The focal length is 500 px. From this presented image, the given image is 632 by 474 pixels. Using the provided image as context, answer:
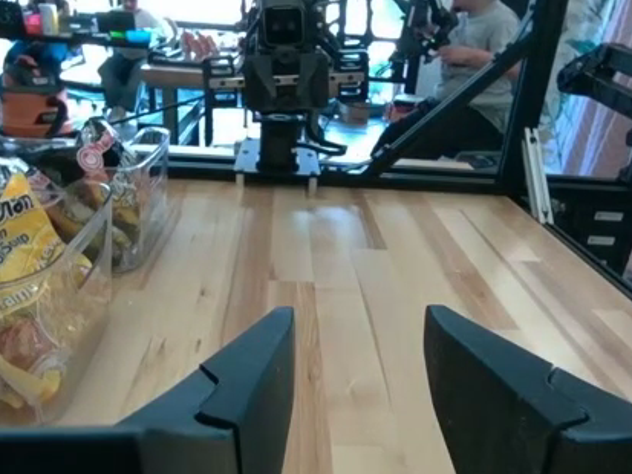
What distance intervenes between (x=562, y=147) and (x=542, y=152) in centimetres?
273.3

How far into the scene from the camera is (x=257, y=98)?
0.564 m

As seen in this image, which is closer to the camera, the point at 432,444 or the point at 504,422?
the point at 504,422

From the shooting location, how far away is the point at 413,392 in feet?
1.140

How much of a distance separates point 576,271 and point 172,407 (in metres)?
0.579

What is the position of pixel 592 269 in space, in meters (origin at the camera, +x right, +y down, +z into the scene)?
(0.314, 0.037, 0.559)

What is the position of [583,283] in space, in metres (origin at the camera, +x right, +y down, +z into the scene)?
(0.285, 0.050, 0.524)

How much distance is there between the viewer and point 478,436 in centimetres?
7.9

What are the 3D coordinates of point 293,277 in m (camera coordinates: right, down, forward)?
(-0.023, 0.040, 0.491)

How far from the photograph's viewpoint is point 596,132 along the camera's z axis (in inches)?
106.86

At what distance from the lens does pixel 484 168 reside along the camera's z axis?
2.708ft

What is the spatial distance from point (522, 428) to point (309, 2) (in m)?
0.586

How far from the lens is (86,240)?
303mm

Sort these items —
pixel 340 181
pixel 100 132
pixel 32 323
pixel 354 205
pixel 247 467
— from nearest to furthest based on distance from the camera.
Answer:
pixel 247 467 → pixel 32 323 → pixel 100 132 → pixel 354 205 → pixel 340 181

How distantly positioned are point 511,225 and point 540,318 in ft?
0.796

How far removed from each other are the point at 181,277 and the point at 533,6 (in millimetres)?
605

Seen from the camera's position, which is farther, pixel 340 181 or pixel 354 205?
pixel 340 181

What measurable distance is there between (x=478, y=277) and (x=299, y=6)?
352 millimetres

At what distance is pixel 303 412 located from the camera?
0.323 m

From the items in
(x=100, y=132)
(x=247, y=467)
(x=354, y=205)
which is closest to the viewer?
(x=247, y=467)

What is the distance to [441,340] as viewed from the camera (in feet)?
0.308

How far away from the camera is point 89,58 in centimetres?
287.2

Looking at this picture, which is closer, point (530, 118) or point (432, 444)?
point (432, 444)
